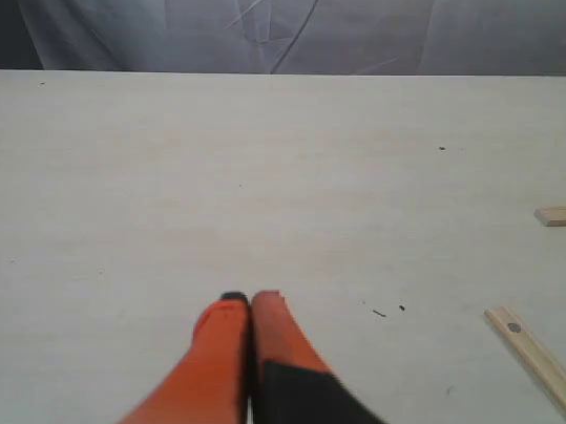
Do I correct left or right to get aligned with the crosswise stick near x=561, y=215? right
how much to move the arm left or right and up or down so it lines up with the holed stick near x=538, y=363
[mm] right 176, down 139
How far forward must the end effector still travel before its fingertips draw even with the crosswise stick near x=561, y=215 (mm)? 305
How far away does the holed stick near x=538, y=363 sit from the point where this was shot (mm)? 319
